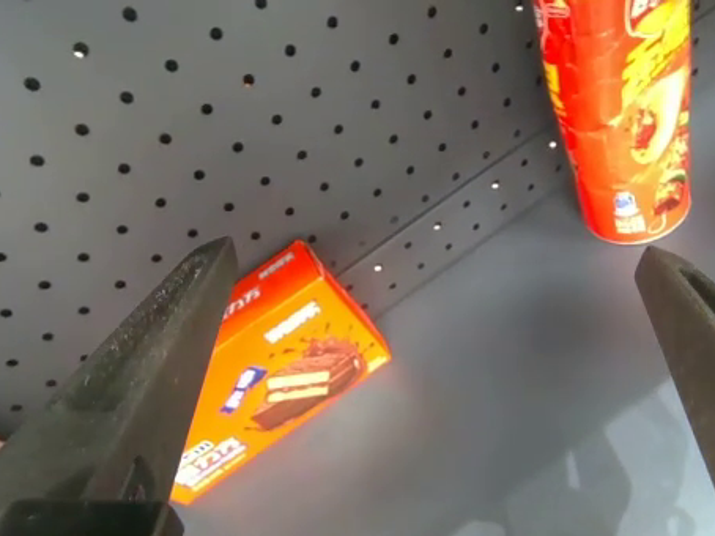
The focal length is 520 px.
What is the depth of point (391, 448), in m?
0.31
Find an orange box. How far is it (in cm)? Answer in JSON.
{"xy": [303, 346], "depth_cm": 30.6}
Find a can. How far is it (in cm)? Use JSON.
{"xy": [613, 41], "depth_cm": 23.0}
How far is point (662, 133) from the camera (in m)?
0.28
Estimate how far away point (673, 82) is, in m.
0.26
